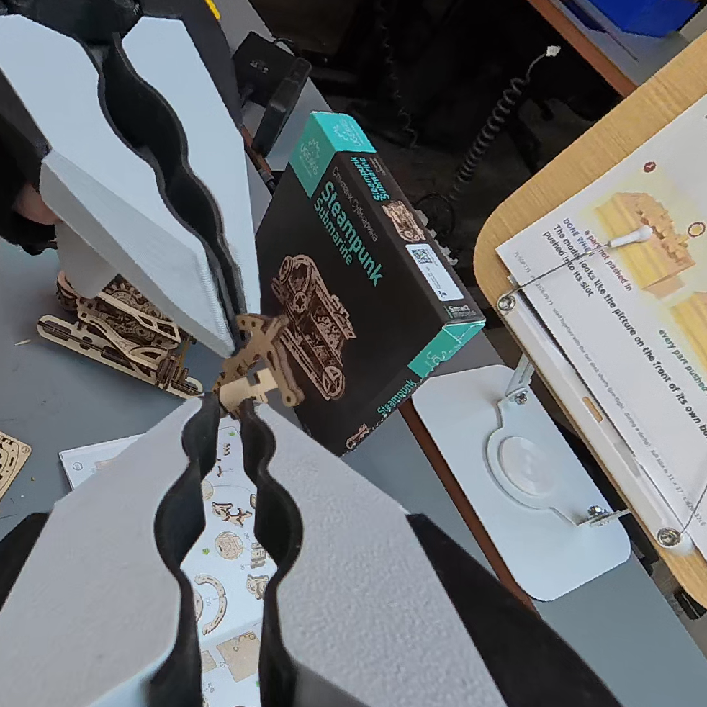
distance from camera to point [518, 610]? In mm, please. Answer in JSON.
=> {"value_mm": 79}
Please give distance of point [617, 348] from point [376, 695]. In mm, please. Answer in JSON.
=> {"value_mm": 417}
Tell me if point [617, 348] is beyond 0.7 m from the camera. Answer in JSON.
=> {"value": false}
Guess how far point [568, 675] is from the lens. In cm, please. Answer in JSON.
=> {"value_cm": 7.0}
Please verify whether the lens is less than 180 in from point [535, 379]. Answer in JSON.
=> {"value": true}
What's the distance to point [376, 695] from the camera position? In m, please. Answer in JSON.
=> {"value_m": 0.063}
